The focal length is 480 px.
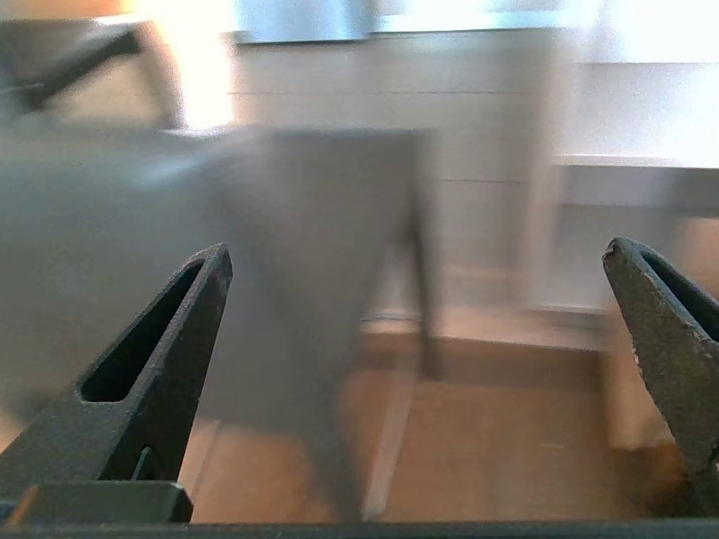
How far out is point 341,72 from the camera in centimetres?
207.6

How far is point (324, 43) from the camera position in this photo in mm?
2339

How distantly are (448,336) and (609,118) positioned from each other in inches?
20.84

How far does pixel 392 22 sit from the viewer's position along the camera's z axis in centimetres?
231.4

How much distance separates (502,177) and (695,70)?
0.625 meters

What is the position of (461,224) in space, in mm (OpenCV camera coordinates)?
(276, -122, 1283)

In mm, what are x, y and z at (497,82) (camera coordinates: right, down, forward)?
(533, -719, 1824)

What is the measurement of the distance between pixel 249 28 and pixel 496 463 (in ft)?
7.709

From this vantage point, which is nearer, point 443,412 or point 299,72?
point 443,412

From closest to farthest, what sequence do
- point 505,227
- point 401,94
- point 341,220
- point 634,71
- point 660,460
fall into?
point 341,220, point 660,460, point 634,71, point 505,227, point 401,94

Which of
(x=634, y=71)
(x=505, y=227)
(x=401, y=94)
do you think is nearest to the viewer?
(x=634, y=71)

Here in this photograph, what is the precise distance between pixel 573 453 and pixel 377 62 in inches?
70.62

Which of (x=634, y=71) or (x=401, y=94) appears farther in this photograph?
(x=401, y=94)

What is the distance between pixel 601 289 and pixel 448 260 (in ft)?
1.254

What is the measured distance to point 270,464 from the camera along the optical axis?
903 millimetres

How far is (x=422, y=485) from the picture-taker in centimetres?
83.3

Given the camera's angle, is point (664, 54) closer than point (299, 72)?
Yes

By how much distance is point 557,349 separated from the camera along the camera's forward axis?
3.204 ft

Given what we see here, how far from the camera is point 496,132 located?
5.183 ft

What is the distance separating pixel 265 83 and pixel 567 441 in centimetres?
186.0

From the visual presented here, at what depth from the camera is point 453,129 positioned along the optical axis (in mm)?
1626

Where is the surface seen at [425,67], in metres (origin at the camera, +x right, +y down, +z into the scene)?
(0.275, -0.843, 1.996)

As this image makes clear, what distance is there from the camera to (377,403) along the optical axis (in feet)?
3.132
